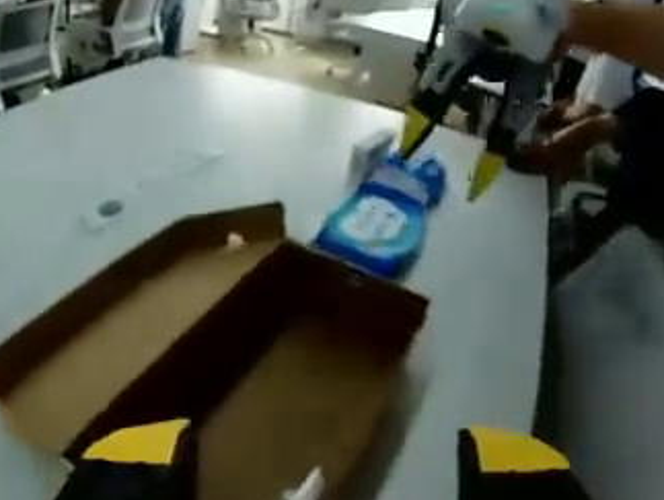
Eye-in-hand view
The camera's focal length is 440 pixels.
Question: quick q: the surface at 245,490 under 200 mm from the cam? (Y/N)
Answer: N.

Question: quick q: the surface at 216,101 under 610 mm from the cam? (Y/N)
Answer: N.

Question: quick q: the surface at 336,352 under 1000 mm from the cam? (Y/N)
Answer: Y.

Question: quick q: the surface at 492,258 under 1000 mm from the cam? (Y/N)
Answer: Y.

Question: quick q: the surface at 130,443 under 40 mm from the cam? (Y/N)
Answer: N.

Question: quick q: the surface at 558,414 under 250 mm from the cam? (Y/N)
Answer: N.

